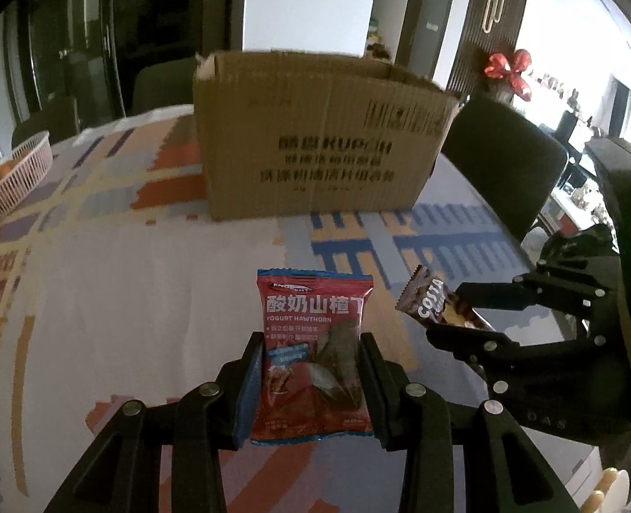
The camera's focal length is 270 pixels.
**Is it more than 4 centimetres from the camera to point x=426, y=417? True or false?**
true

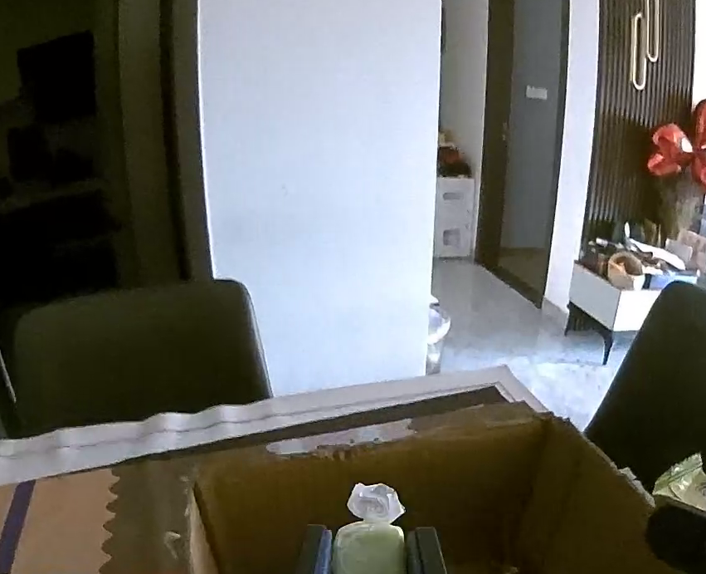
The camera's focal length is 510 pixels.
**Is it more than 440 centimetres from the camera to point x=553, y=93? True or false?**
false

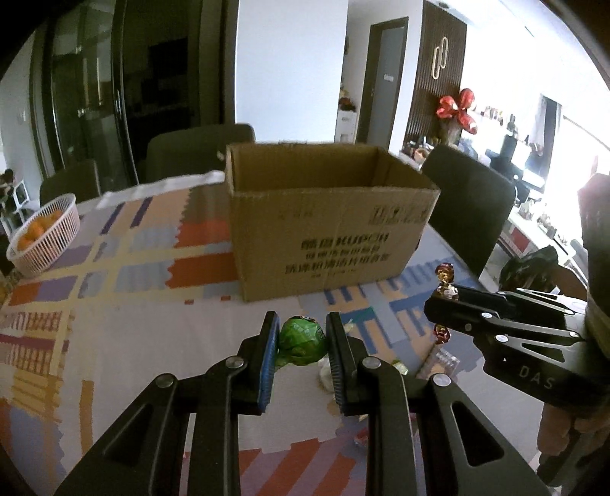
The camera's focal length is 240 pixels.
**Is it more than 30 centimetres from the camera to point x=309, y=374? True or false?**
false

